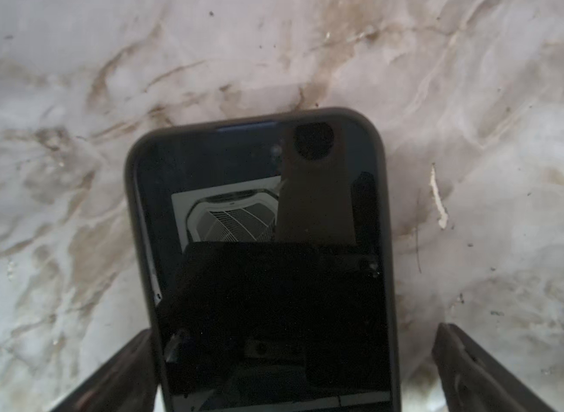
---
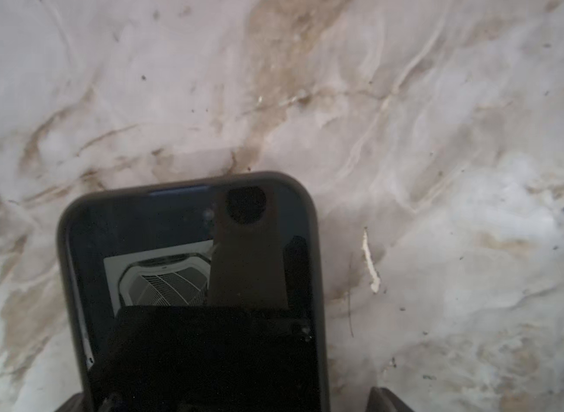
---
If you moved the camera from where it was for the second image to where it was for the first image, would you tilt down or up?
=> down
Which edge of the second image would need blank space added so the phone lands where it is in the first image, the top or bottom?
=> bottom
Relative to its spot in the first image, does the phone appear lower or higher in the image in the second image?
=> lower
